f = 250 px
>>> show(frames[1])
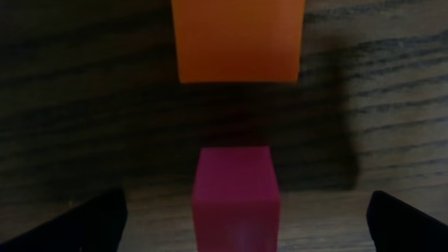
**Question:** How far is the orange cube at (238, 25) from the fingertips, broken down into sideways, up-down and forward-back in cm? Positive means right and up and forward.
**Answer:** 0.0, 6.8, -1.8

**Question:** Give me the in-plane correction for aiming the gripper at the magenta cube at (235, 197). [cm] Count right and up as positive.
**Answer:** -0.1, 2.2

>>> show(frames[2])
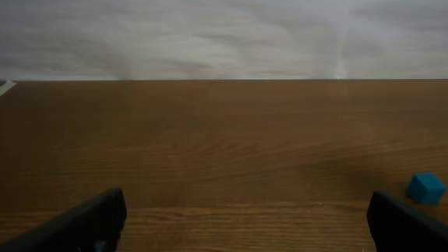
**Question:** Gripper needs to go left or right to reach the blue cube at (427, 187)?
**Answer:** right

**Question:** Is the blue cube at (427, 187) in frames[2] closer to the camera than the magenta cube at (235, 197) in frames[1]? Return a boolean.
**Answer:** False

